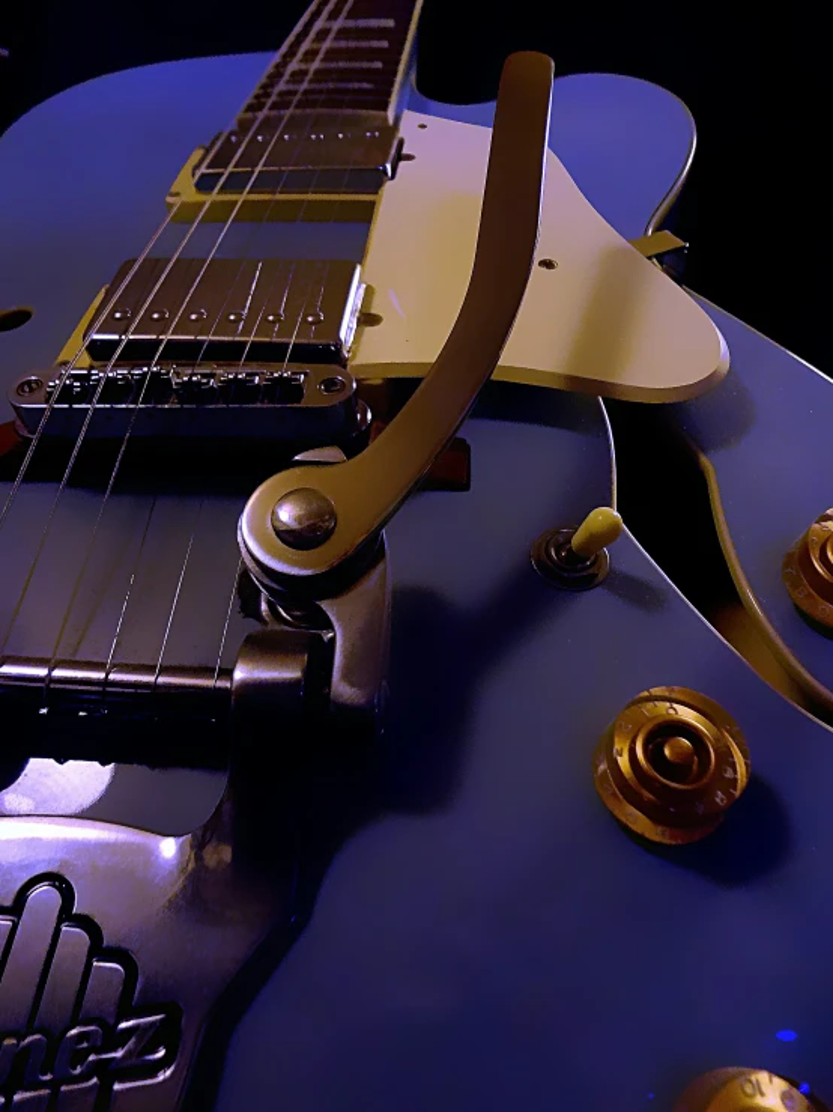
is point 190,425 behind point 626,157 depth-wise
Reply YES or NO.
Answer:
NO
Would you say point 758,546 lies more than 10 cm from where the camera is? Reply YES or NO.
Answer:
YES
The tune-o-matic bridge @ 196,402 is how far from the camera? (in centimetres)
Answer:
about 27.2 cm
I'd like to know the distance between point 293,399 and the tune-o-matic bridge @ 196,402. (in centimetres)
Answer:
about 2.5 cm
